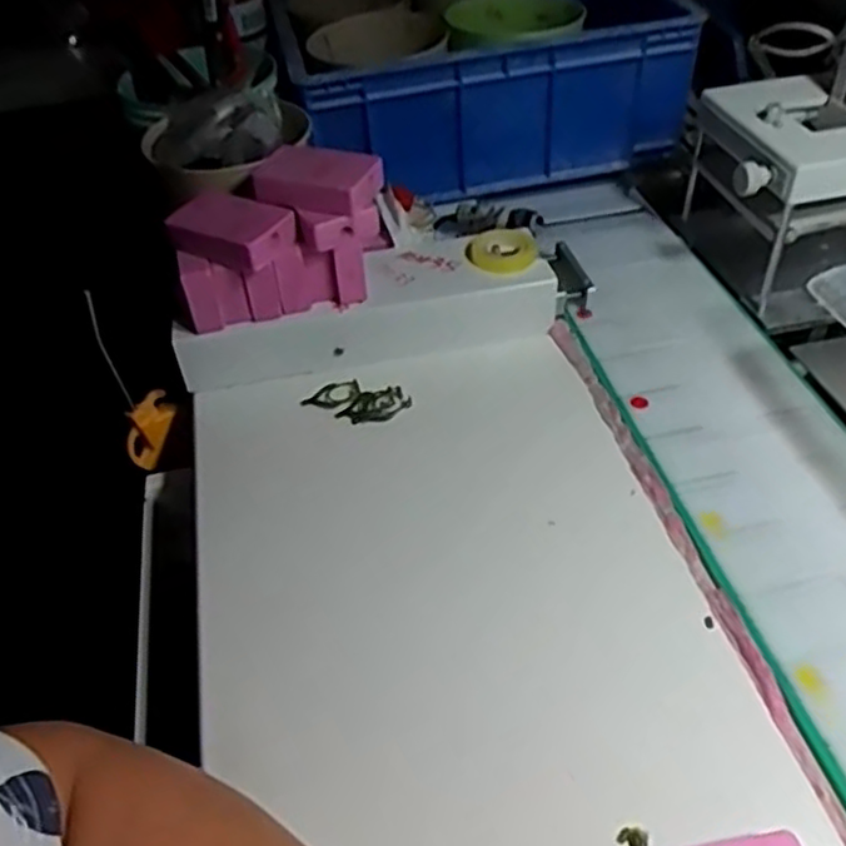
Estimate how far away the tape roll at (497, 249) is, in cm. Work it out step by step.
Edge pixels: (465, 253), (538, 251)
Real size ≈ 5.2 cm
Size in pixels = √((538 − 465)² + (253 − 251)²) = 73 px
Focal length ≈ 820 px
Depth = focal length × real size / size in pixels = 820 × 5.2 / 73 = 58.4 cm
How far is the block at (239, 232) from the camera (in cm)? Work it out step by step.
Edge pixels: (169, 216), (291, 247)
Real size ≈ 7.8 cm
Size in pixels = √((291 − 169)² + (247 − 216)²) = 126 px
Depth = focal length × real size / size in pixels = 820 × 7.8 / 126 = 50.8 cm
